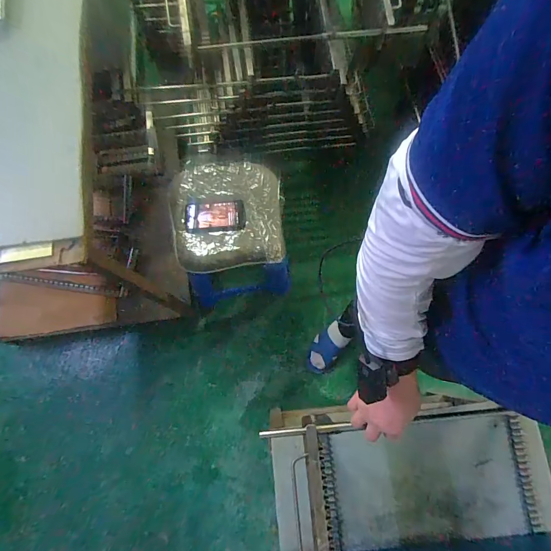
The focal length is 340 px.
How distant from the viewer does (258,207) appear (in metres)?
0.944

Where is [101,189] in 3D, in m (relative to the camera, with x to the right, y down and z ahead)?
(-0.684, -0.337, 1.336)

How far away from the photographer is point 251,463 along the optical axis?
116.0cm

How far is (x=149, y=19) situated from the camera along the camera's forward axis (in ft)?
3.993

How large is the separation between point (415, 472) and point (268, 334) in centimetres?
64.8

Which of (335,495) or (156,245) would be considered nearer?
(335,495)

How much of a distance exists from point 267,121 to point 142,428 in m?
1.137

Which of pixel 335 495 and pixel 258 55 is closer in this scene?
pixel 335 495

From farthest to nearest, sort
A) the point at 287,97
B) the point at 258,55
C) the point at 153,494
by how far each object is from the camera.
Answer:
the point at 153,494
the point at 287,97
the point at 258,55

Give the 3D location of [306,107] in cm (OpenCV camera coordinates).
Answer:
(9.9, -53.1, 107.3)

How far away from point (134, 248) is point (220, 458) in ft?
2.543

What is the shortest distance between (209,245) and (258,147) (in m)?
0.527

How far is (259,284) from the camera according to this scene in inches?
48.42

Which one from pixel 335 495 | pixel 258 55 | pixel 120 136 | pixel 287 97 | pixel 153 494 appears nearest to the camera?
pixel 335 495

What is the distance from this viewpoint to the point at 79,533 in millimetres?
1074

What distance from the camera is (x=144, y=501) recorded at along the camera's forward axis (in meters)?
1.131

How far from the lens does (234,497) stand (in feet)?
3.704

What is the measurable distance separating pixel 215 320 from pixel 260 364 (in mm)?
228

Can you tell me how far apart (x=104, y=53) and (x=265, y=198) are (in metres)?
0.940

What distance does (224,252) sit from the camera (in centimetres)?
90.0

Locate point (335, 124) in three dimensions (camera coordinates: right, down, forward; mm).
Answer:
(207, -520, 1174)

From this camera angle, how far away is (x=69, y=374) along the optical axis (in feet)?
4.062
